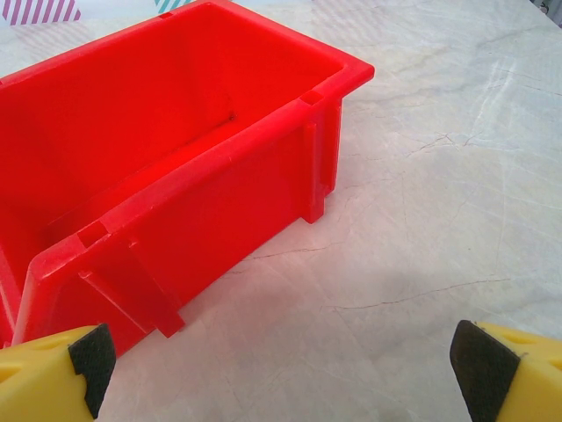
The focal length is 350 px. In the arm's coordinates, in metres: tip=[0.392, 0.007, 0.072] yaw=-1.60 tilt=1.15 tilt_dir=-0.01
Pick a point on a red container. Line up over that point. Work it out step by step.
Red container: pixel (167, 144)
Going straight down, the gripper lands at: (290, 393)
Error right in the picture ≈ -0.075 m
Error up in the picture ≈ 0.148 m
Picture right, in the arm's axes = (cos(yaw), sin(yaw)) = (cos(-1.60), sin(-1.60)) = (-0.029, -1.000)
Picture up, in the arm's axes = (-sin(yaw), cos(yaw)) = (1.000, -0.029)
Move = error right × picture right + error up × picture up = -0.075 × (-0.029, -1.000) + 0.148 × (1.000, -0.029) = (0.150, 0.071) m
Target = tip + move = (0.392, 0.007) + (0.150, 0.071) = (0.542, 0.078) m
Distance to move = √(0.150² + 0.071²) = 0.166 m
Lined up before the move (within 0.02 m)? 0.166 ≥ 0.02, so no
